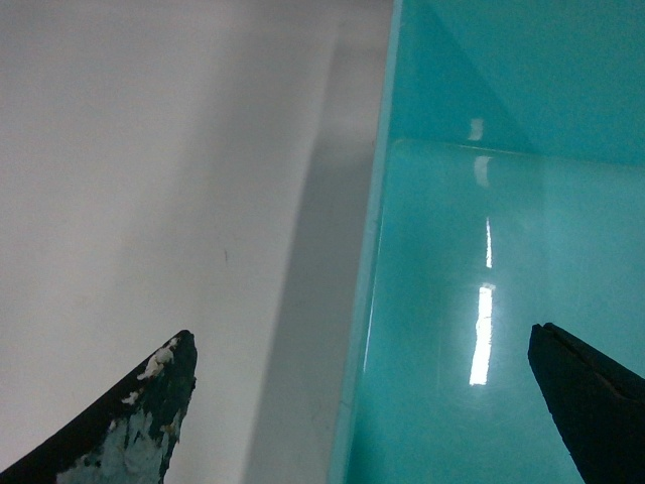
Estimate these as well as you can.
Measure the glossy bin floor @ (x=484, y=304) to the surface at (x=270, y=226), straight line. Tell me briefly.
It comes to 0.124 m.
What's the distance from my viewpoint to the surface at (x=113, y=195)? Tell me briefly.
Somewhere near 0.244 m.
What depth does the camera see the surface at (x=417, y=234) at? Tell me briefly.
Roughly 0.229 m.
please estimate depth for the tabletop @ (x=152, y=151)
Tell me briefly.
Its depth is about 0.257 m.
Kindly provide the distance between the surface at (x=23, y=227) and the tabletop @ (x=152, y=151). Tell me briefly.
roughly 0.085 m
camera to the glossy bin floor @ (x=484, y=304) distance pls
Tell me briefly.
The camera is 0.214 m from the glossy bin floor @ (x=484, y=304).
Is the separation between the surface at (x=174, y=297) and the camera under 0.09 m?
No
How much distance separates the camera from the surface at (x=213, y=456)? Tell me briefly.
The surface at (x=213, y=456) sits about 0.187 m away.
